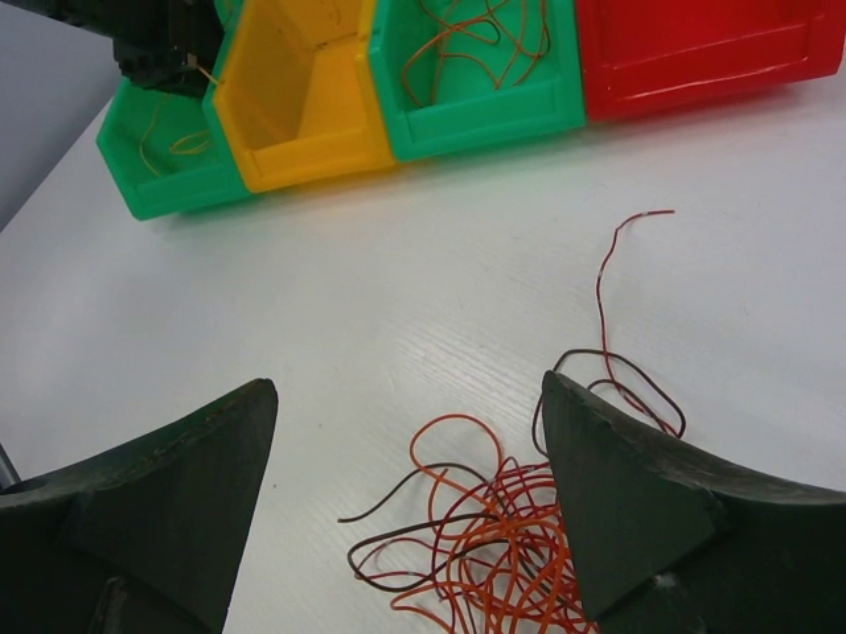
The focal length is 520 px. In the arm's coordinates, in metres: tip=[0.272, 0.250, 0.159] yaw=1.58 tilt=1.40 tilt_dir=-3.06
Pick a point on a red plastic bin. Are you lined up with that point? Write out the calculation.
Red plastic bin: at (665, 65)
Going straight down, the gripper lands at: (519, 481)
Gap right in the picture: about 0.111 m
Gap up in the picture: about 0.193 m
Picture right, in the arm's axes = (cos(yaw), sin(yaw)) = (cos(1.58), sin(1.58)) = (-0.009, 1.000)
Picture up, in the arm's axes = (-sin(yaw), cos(yaw)) = (-1.000, -0.009)
Move = gap right * picture right + gap up * picture up = 0.111 * (-0.009, 1.000) + 0.193 * (-1.000, -0.009) = (-0.194, 0.109) m
Target = tip + move = (0.272, 0.250) + (-0.194, 0.109) = (0.078, 0.359) m
Length of the move = sqrt((-0.194)^2 + 0.109^2) = 0.223 m
Lined up (within 0.02 m)? 0.223 >= 0.02, so no
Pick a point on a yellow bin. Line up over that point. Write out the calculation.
Yellow bin: at (298, 108)
Going straight down, the gripper lands at: (519, 481)
Gap right in the picture: about -0.150 m
Gap up in the picture: about 0.311 m
Picture right, in the arm's axes = (cos(yaw), sin(yaw)) = (cos(1.58), sin(1.58)) = (-0.009, 1.000)
Picture up, in the arm's axes = (-sin(yaw), cos(yaw)) = (-1.000, -0.009)
Move = gap right * picture right + gap up * picture up = -0.150 * (-0.009, 1.000) + 0.311 * (-1.000, -0.009) = (-0.310, -0.153) m
Target = tip + move = (0.272, 0.250) + (-0.310, -0.153) = (-0.038, 0.097) m
Length of the move = sqrt((-0.310)^2 + (-0.153)^2) = 0.346 m
Lined up before the move (within 0.02 m)? 0.346 >= 0.02, so no
